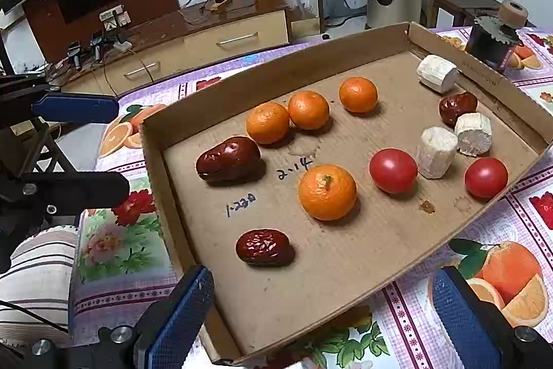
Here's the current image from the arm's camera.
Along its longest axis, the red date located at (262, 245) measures 3 cm.
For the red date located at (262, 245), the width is 2 cm.
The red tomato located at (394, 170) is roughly 3 cm across.
